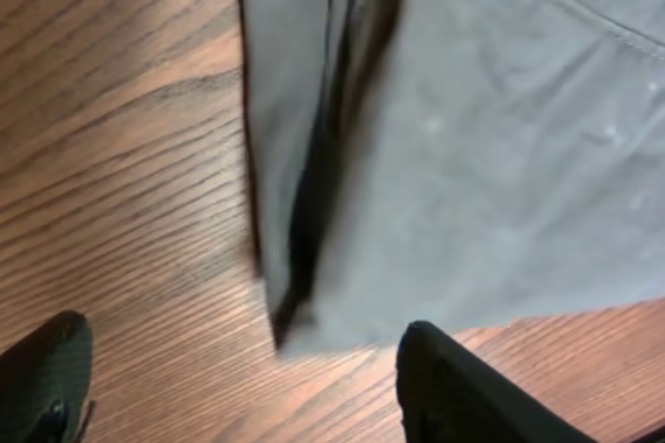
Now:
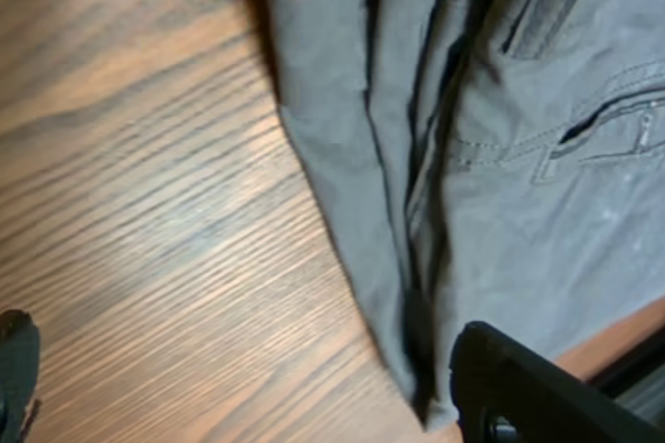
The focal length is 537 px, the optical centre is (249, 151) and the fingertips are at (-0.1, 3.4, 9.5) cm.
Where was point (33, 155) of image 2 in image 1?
[170, 117]
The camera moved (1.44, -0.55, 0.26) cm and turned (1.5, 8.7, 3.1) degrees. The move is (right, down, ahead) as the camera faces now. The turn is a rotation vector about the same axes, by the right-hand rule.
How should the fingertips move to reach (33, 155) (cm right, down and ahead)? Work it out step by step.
Same point in image 1: (170, 117)
Lens distortion: small
Corrected for the turn = (170, 117) rotated by (-1.5, -8.7, -3.1) degrees = (83, 137)
Shift in x = 83 - 33 = 50 px
Pixels from centre = 83 - 249 = -166 px
Depth = (focal length * move right - pixels from centre * move ahead) / shift = (537 * 1.44 - (-166) * 0.26) / 50 = (773.28 - (-43.16)) / 50 = 816.44 / 50 = 16.3 cm
Right of the camera = (x - centre x) * depth / focal length = (33 - 249) * 16.3 / 537 = -6.6 cm
Down from the camera = (y - centre y) * depth / focal length = (155 - 151) * 16.3 / 537 = 0.1 cm
Offset = (right, down, depth) - fingertips = (-6.6, 0.1, 16.3) - (-0.1, 3.4, 9.5) = (-6.5, -3.3, 6.8) cm
If I closed now, would that point be between the fingertips? no
